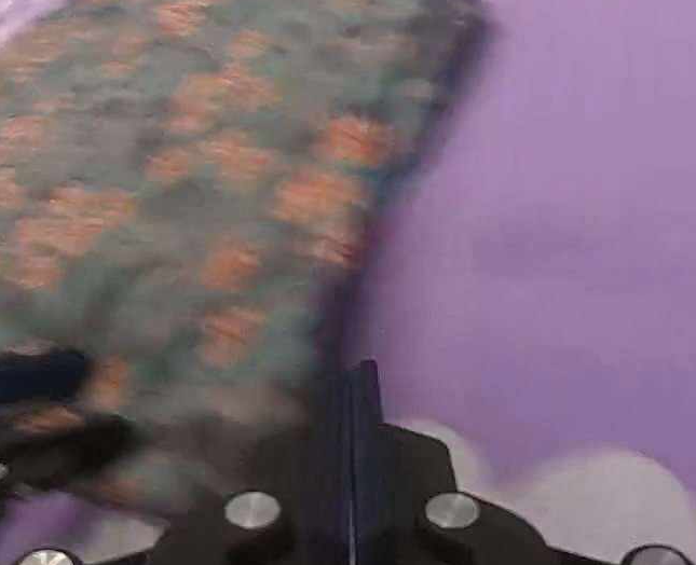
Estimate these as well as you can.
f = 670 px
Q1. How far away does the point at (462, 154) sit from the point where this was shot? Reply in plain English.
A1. The point at (462, 154) is at a depth of 0.183 metres.

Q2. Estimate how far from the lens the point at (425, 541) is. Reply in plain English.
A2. From where the picture was taken, the point at (425, 541) is about 0.080 metres away.

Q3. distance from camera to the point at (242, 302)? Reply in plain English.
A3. The camera's distance to the point at (242, 302) comes out to 0.181 metres.

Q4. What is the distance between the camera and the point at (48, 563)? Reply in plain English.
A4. The estimated depth of the point at (48, 563) from the camera is 0.069 metres.

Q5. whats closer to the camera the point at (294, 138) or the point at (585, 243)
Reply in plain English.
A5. Between the point at (585, 243) and the point at (294, 138), the nearer to the camera turns out to be the point at (585, 243).

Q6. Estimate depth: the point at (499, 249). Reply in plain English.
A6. From the viewpoint of this photo, the point at (499, 249) is 0.160 metres away.

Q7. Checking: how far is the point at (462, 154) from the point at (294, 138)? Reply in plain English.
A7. The point at (462, 154) and the point at (294, 138) are 0.058 metres apart.

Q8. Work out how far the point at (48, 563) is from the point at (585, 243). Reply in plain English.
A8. The vector from the point at (48, 563) to the point at (585, 243) has a length of 0.130 metres.

